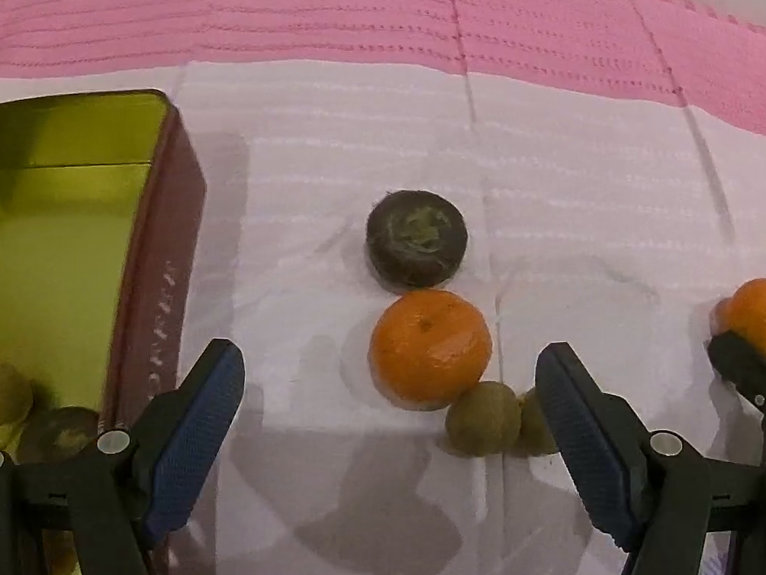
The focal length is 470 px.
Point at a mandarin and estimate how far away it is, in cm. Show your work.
Location: (430, 347)
Opposite edges: (388, 389), (471, 305)
Size in pixels = √((471 - 388)² + (389 - 305)²) = 118 px
True size ≈ 3.8 cm
Distance from the camera = focal length · true size / size in pixels = 470 · 3.8 / 118 = 15.1 cm
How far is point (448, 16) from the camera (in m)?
0.269
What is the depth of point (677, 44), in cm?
28.3
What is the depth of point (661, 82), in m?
0.259
